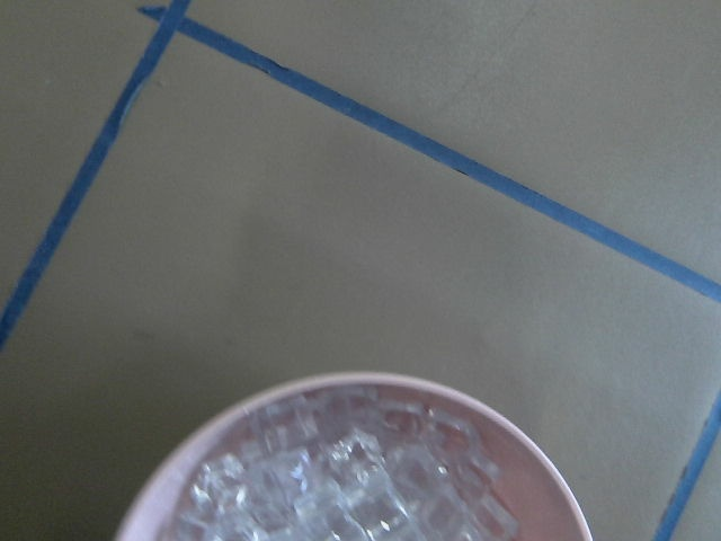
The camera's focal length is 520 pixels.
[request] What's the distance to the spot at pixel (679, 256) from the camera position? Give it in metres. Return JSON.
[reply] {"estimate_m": 0.326}
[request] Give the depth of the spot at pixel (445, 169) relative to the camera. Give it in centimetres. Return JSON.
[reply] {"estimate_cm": 31.5}
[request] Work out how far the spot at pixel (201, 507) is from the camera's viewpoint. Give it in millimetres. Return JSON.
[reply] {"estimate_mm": 252}
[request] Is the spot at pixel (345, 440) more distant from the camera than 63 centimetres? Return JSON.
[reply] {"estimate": false}
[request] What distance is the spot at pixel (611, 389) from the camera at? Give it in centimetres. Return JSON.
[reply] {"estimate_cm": 32.0}
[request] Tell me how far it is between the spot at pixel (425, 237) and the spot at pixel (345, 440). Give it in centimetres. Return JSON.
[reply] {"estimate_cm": 12.7}
